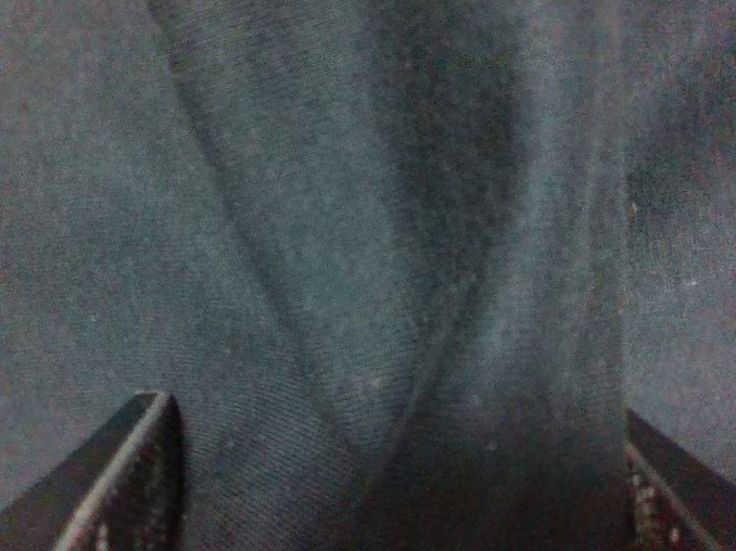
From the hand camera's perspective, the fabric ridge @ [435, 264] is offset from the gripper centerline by 3.3 cm up.
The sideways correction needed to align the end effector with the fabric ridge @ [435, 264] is 1.1 cm right.
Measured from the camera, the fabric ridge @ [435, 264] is 10.3 cm away.
